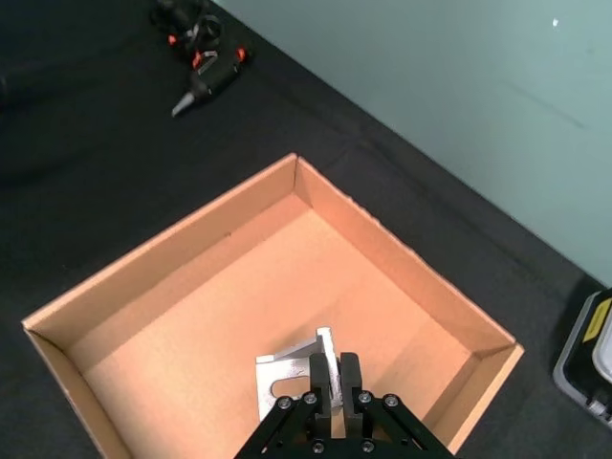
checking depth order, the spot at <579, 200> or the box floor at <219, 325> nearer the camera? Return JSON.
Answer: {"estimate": "box floor at <219, 325>"}
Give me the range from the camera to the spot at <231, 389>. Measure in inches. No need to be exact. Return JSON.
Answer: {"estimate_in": 9}
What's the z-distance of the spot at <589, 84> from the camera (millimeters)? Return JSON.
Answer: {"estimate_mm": 462}
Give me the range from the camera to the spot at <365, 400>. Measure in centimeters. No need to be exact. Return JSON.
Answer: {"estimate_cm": 13}
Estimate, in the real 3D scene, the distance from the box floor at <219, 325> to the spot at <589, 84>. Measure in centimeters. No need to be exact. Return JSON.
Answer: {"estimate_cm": 52}
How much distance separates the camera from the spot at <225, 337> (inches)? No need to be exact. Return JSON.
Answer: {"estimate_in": 10}
